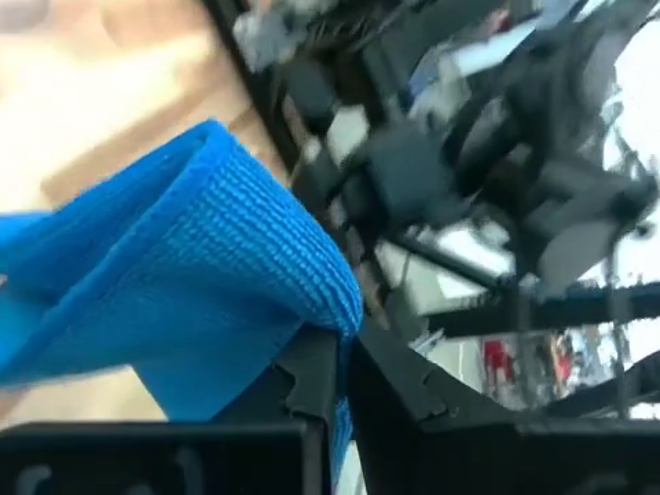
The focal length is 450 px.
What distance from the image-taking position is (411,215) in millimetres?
230

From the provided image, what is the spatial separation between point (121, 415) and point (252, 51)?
0.375 metres

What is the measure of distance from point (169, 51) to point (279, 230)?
362mm

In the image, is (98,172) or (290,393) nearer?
(290,393)

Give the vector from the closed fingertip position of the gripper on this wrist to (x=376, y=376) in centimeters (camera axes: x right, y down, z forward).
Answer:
(0.5, 0.1, -3.5)

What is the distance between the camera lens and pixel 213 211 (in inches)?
3.36

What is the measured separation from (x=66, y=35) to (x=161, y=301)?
286mm

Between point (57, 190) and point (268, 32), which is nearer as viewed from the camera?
point (57, 190)

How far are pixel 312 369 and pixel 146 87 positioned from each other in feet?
1.128

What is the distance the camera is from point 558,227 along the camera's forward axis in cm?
24.0

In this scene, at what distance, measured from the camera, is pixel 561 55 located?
0.288 metres

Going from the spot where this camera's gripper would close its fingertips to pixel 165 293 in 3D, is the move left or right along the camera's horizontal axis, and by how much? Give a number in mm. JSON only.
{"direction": "left", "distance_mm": 37}

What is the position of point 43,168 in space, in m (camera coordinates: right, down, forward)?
(-0.173, -0.048, 0.255)

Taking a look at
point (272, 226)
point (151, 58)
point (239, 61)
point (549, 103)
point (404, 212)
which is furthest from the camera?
point (239, 61)

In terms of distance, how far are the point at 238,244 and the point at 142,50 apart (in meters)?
0.336

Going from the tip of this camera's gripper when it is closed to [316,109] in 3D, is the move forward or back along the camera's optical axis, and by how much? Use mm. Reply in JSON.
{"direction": "forward", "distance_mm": 163}

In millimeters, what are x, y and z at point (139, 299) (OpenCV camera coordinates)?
(-41, 11, 93)

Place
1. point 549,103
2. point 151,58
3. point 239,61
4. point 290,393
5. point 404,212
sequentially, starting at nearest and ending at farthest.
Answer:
point 290,393, point 404,212, point 549,103, point 151,58, point 239,61

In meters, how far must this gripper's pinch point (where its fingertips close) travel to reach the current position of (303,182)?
0.172

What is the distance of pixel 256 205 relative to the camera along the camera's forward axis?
0.089m

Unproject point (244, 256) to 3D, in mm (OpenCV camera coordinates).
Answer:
(-17, 2, 88)

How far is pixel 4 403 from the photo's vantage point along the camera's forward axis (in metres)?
0.212

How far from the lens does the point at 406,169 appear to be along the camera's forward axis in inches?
8.99

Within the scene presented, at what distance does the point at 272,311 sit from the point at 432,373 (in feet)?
0.126

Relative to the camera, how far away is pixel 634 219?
0.257 metres

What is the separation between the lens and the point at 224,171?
0.087m
